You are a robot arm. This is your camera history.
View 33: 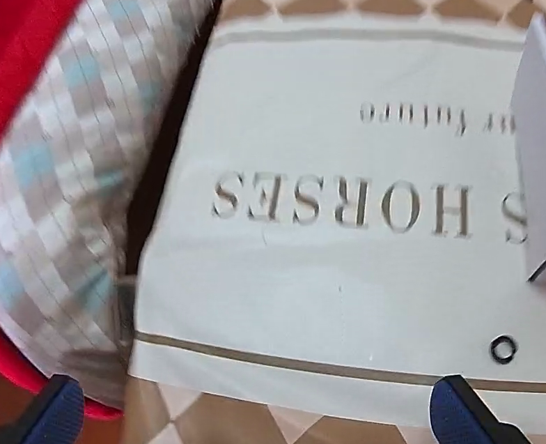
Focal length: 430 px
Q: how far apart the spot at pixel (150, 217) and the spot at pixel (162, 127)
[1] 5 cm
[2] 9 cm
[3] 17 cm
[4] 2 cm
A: [2]
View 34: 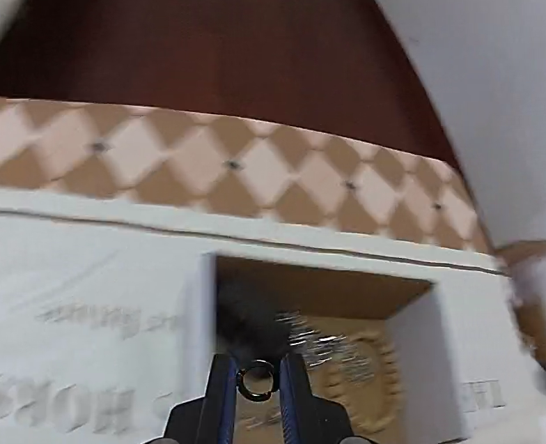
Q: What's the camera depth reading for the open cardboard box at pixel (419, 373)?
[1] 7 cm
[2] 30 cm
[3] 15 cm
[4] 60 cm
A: [2]
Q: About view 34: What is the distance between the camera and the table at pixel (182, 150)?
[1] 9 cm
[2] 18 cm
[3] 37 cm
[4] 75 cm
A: [3]
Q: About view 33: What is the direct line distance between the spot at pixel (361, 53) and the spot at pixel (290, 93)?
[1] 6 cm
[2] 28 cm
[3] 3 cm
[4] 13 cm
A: [1]
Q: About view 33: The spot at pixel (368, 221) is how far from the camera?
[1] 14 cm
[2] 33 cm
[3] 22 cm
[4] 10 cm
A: [3]
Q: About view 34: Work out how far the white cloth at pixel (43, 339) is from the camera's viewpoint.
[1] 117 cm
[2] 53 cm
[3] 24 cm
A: [3]
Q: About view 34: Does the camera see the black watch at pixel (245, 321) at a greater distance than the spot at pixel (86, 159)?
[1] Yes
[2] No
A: [2]
